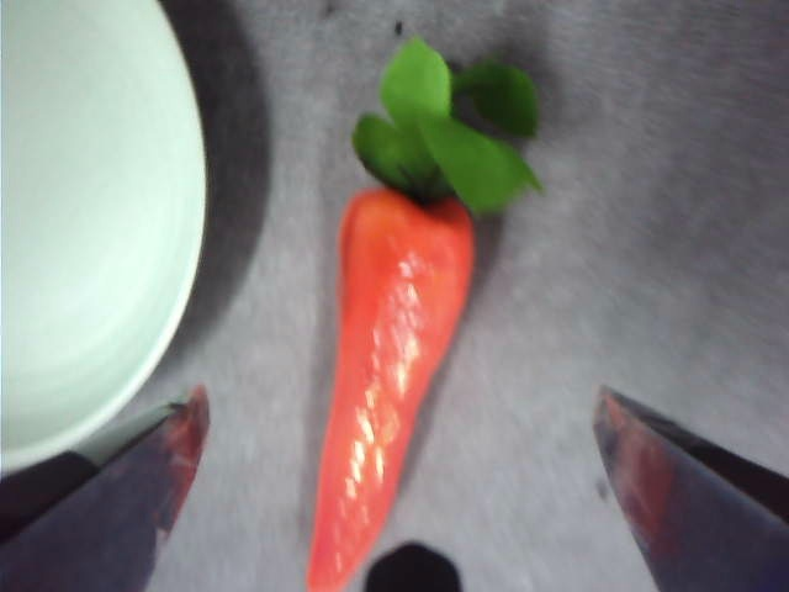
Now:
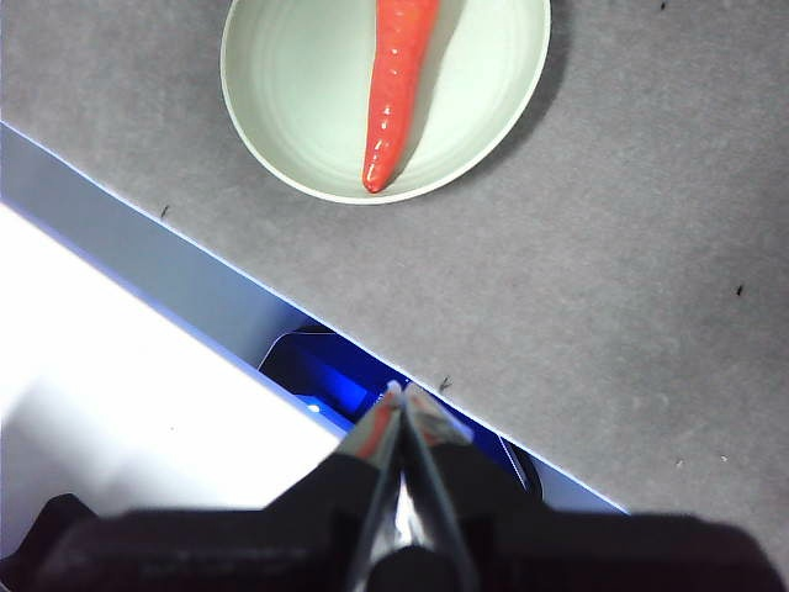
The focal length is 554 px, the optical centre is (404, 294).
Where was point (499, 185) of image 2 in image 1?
[225, 376]
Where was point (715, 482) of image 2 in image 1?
out of view
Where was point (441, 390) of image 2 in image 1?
out of view
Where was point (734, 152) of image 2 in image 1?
[550, 274]
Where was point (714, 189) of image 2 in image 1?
[532, 338]
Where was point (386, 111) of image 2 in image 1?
out of view
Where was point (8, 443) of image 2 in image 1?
out of view
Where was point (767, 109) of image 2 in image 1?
[589, 193]
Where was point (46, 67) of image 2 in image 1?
out of view
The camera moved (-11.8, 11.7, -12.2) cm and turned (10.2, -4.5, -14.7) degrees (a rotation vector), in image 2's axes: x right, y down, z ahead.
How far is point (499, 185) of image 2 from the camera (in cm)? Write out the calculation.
Same point in image 1: (225, 376)
Lens distortion: small
Corrected for the turn = (225, 376) rotated by (-10.2, 4.5, 14.7) degrees = (239, 432)
Shift in x = 239 - 499 = -260 px
Pixels from centre = 239 - 404 = -165 px
Depth = (focal length · move right - pixels from centre · move ahead) / shift = (554 · (-11.8) - (-165) · (-12.2)) / (-260) = (-6537.2 - 2013) / (-260) = -8550.2 / (-260) = 32.9 cm
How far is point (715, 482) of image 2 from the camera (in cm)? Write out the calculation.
Same point in image 1: out of view, so can't triangulate
Estimated depth ≈ 28.6 cm
